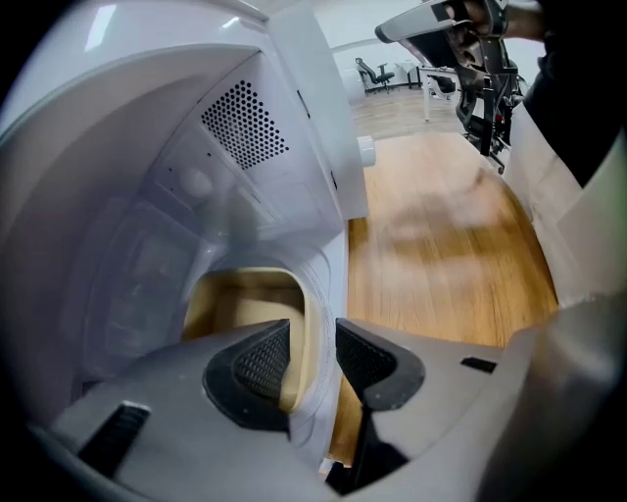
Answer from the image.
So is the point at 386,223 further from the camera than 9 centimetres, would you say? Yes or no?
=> Yes.
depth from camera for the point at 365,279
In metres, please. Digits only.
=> 0.19
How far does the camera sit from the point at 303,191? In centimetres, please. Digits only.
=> 13
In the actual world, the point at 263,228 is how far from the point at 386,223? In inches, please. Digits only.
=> 7
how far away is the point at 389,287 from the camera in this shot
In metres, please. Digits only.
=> 0.17
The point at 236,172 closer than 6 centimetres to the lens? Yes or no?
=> No.
